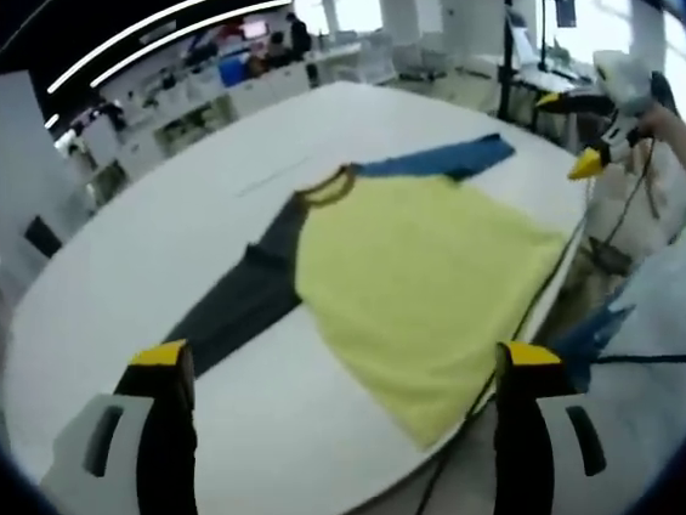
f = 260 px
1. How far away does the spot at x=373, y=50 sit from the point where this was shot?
About 175.3 cm.
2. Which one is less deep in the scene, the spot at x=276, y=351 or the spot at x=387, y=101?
The spot at x=276, y=351.
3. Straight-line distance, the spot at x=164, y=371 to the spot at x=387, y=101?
About 96.6 cm.
